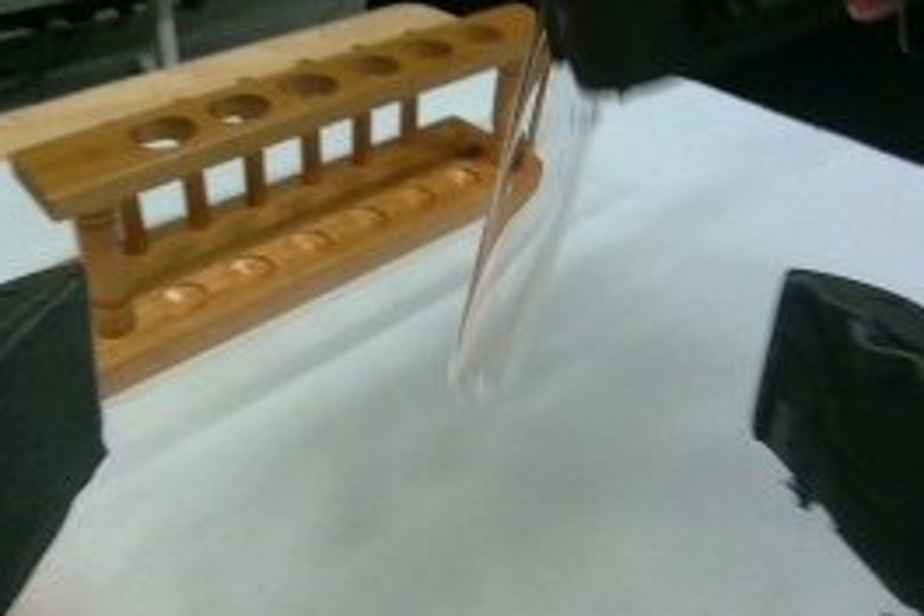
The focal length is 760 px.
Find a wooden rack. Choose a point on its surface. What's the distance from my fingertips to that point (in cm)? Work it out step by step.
Where the fingertips would meet: pixel (422, 328), depth ≈ 11.4 cm
Wooden rack: pixel (194, 278), depth ≈ 30.4 cm
Ahead = object depth − fingertip depth = 30.4 − 11.4 = 19.0 cm
Right of the fingertips ≈ -7.5 cm
Down from the fingertips ≈ -0.7 cm
Distance = √(ahead² + right² + down²) = √(19.0² + (-7.5)² + (-0.7)²) = 20.4 cm
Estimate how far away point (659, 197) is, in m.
0.39
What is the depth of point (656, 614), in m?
0.21
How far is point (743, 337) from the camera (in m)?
0.30
